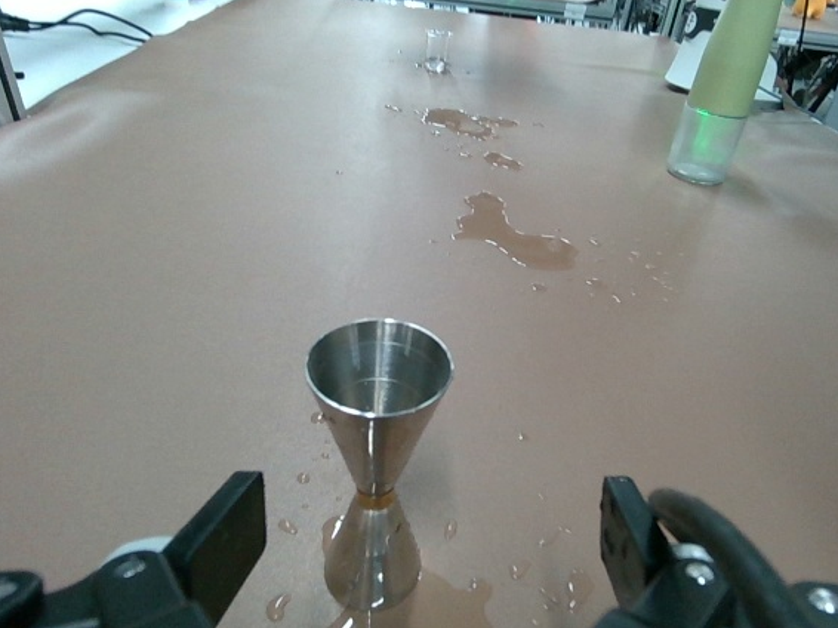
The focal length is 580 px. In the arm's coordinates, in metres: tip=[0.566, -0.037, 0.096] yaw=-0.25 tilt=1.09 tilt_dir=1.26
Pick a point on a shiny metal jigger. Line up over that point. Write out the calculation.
Shiny metal jigger: pixel (376, 452)
Going straight down, the gripper lands: below the image
Error right in the image: about -0.019 m
Error up in the image: about 0.021 m
Image right, in the arm's axes = (cos(yaw), sin(yaw)) = (cos(-0.25), sin(-0.25)) = (0.969, -0.247)
Image up, in the arm's axes = (-sin(yaw), cos(yaw)) = (0.247, 0.969)
Move = error right * image right + error up * image up = -0.019 * (0.969, -0.247) + 0.021 * (0.247, 0.969) = (-0.013, 0.025) m
Target = tip + move = (0.566, -0.037) + (-0.013, 0.025) = (0.553, -0.012) m
Distance to move = sqrt((-0.013)^2 + 0.025^2) = 0.028 m
Already lined up (within 0.02 m)? 0.028 >= 0.02, so no
